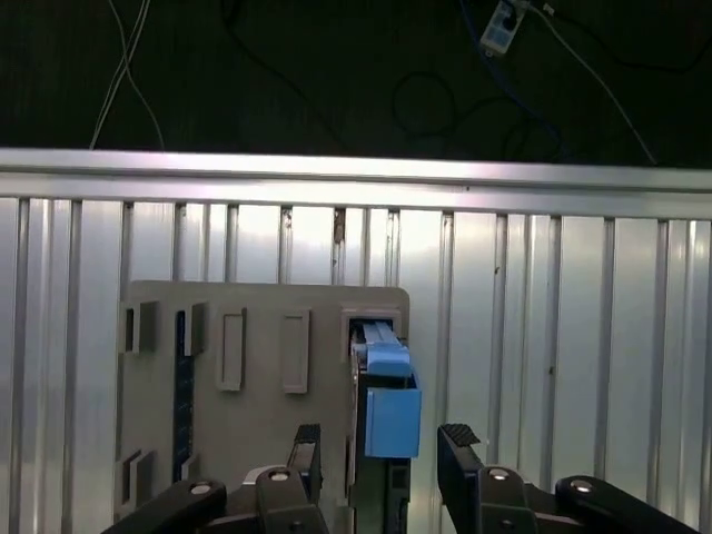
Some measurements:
which nearer the fixture at pixel [261, 423] vs the disk at pixel [384, 384]: disk
the spot at pixel [240, 73] depth estimate (cm): 117.8
the spot at pixel [272, 120] z distance from camera (cm): 117.5
foreground pick, the spot at pixel [395, 145] vs the spot at pixel [676, 475]: spot at pixel [676, 475]
the spot at pixel [115, 98] camera depth (cm): 118.5
